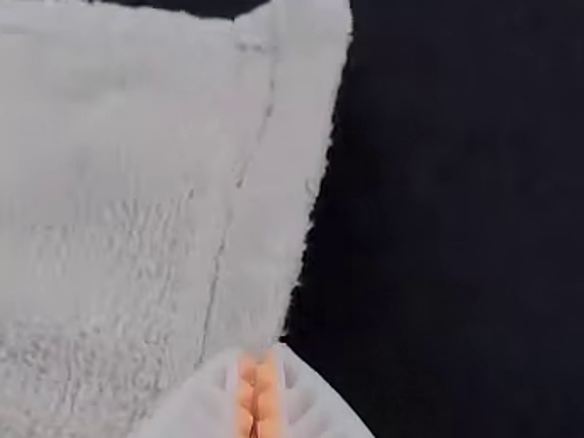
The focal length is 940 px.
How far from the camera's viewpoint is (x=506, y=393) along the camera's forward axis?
0.14 meters

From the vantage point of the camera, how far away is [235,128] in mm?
168

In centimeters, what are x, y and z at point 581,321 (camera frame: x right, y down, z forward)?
(4.8, 1.7, 14.7)

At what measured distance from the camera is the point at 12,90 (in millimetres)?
176

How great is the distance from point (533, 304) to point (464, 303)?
1.2 cm

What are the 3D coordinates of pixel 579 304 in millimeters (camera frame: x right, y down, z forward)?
(48, 14, 149)

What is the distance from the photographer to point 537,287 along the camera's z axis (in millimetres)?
151

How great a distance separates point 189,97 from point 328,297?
0.05m

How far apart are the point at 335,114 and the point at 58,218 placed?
0.05 metres

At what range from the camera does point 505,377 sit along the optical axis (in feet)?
0.47

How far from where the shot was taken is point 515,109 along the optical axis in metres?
0.17

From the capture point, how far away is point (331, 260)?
15.5 centimetres

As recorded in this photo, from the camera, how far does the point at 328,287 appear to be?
6.04 inches

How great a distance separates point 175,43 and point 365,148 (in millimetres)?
43

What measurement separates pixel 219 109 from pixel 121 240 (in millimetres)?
30

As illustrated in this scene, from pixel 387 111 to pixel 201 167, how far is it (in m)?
0.04

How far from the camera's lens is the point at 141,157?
16.7 cm

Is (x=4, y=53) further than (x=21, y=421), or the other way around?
(x=4, y=53)

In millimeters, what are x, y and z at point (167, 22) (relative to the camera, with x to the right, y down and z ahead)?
(-24, -38, 179)
